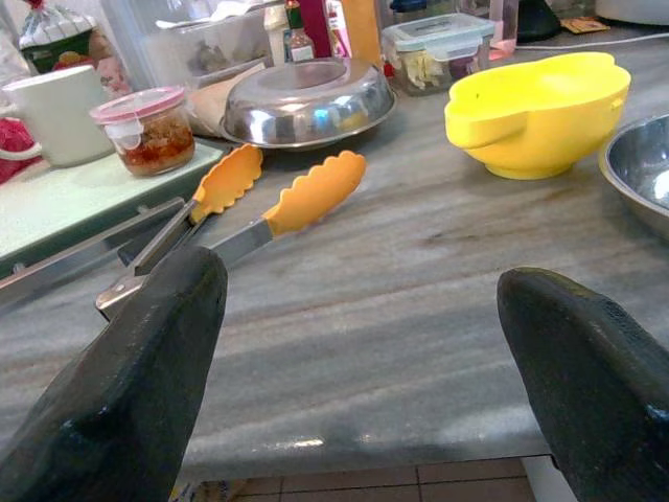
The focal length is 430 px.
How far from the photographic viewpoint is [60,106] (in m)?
0.43

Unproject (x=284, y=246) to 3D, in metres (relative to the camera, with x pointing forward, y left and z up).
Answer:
(0.267, 0.034, 0.002)

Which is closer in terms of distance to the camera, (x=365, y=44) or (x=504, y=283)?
(x=504, y=283)

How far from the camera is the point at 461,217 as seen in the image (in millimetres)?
255

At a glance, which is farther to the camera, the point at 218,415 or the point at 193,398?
the point at 218,415

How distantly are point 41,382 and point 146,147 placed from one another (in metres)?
0.22

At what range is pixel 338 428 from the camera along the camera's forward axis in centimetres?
16.1

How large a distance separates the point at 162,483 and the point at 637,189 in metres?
0.26

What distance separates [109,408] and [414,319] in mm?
156

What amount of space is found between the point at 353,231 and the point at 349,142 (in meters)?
0.15

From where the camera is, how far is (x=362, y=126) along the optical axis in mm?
370

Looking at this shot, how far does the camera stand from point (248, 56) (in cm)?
64.8

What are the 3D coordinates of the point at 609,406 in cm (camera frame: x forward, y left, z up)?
(6.3, -4.1, -2.4)

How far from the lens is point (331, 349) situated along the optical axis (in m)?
0.19

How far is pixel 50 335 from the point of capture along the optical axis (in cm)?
24.1

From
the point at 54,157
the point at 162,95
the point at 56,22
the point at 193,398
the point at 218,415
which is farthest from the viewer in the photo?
the point at 56,22

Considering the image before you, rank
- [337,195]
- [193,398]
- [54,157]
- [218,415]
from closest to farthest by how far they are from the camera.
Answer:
[193,398] < [218,415] < [337,195] < [54,157]

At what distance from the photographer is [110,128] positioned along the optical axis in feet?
1.14

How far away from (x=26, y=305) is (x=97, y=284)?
0.05 metres

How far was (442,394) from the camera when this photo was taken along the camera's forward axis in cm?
16.2

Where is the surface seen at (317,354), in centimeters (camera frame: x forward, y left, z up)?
(19.1, 1.0, -4.7)

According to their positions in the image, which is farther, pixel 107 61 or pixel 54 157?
pixel 107 61

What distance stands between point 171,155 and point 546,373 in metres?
0.37
